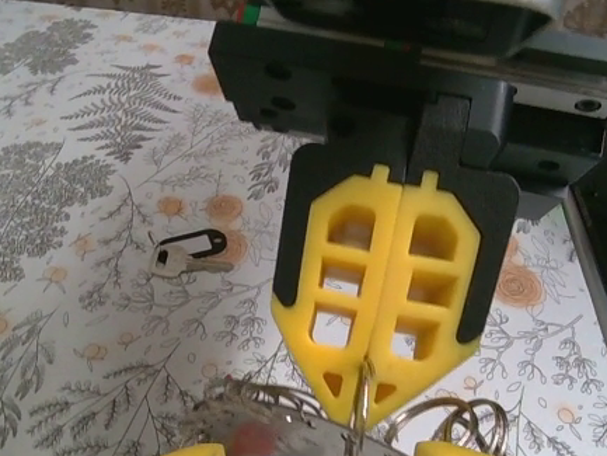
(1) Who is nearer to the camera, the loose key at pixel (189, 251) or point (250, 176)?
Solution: The loose key at pixel (189, 251)
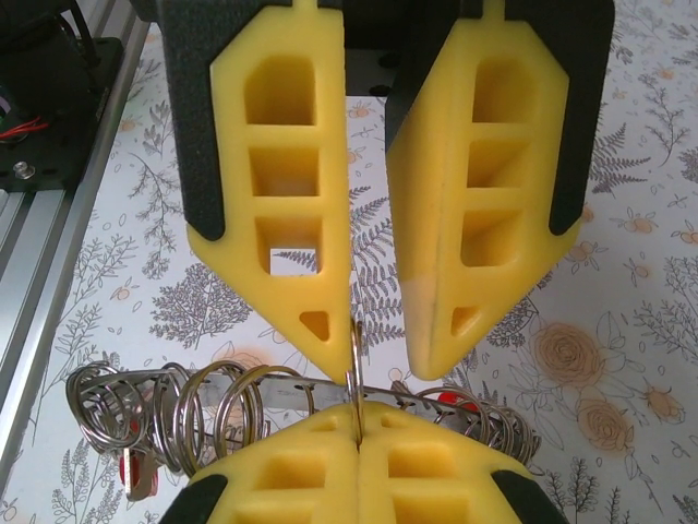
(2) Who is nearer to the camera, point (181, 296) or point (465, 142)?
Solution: Point (465, 142)
